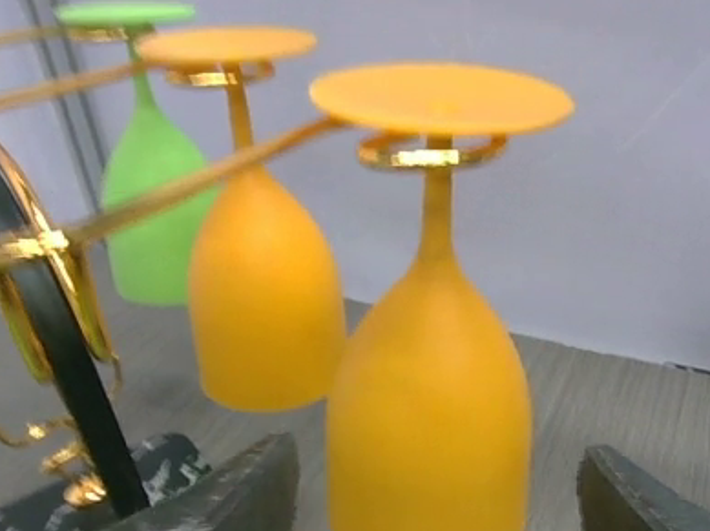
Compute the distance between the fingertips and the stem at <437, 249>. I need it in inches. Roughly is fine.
That's about 3 in.
